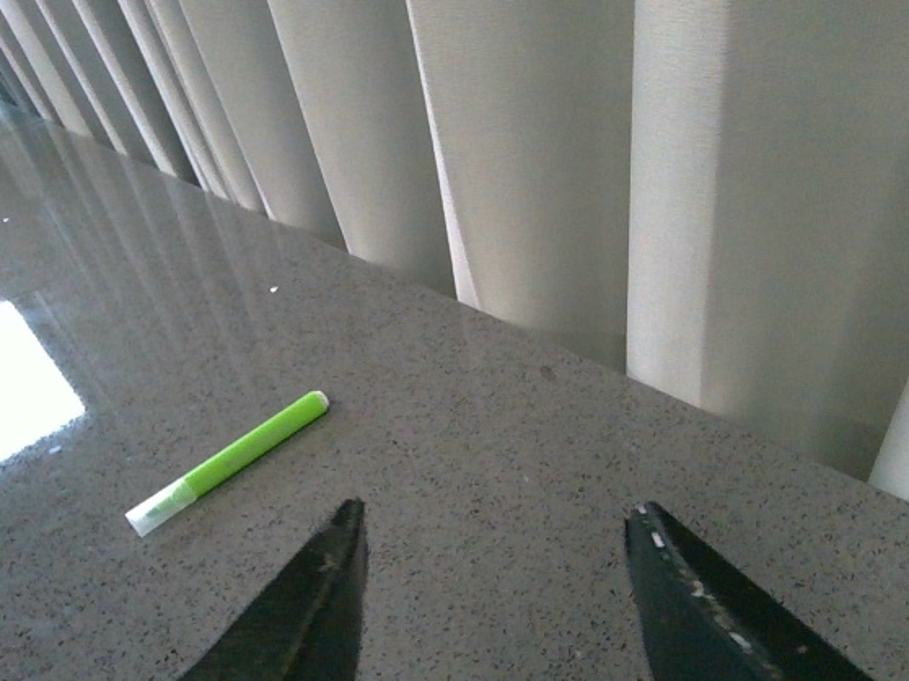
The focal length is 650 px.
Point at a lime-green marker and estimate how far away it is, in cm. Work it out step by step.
Location: (308, 408)
Opposite edges: (133, 525), (326, 397)
Span in the image = √((326 - 133)² + (525 - 397)²) = 232 px
Physical span ≈ 12.9 cm
Depth = focal length · physical span / span in the image = 650 · 12.9 / 232 = 36.1 cm
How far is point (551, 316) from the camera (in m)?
0.461
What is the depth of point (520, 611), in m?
0.285
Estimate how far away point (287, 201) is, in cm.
59.4
